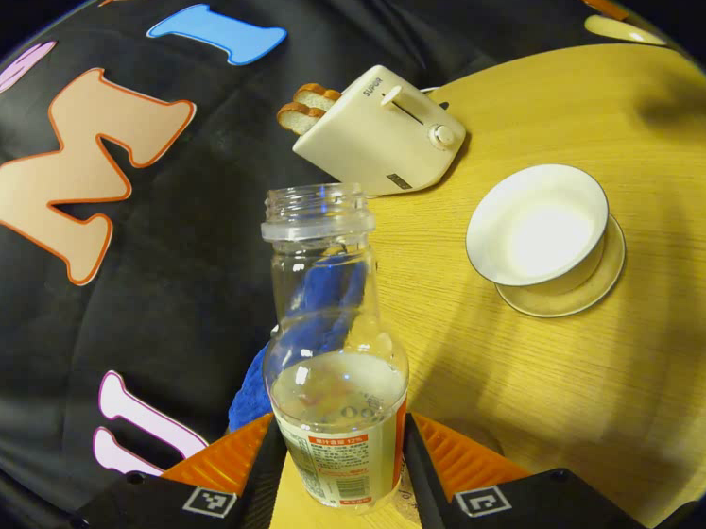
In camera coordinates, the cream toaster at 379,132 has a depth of 298 mm.
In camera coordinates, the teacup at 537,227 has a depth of 167 mm.
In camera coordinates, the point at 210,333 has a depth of 452 mm.
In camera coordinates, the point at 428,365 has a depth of 210 mm.
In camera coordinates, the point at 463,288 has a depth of 233 mm.
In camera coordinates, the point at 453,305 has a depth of 230 mm.
